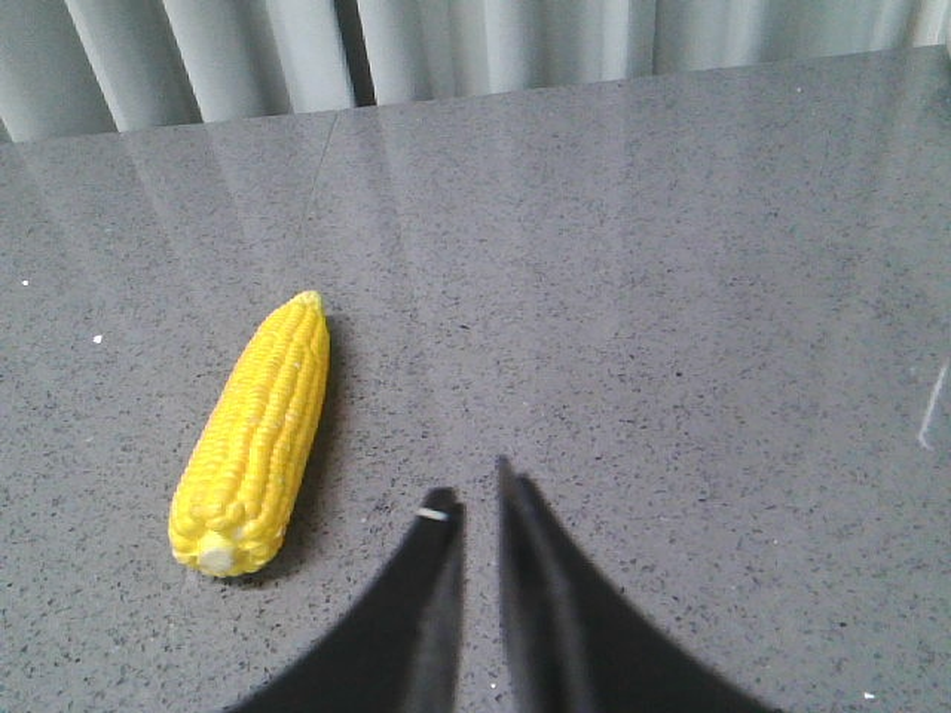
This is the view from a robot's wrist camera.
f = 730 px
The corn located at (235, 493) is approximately 4.6 centimetres in width.
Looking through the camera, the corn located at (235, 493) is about 29.4 centimetres away.
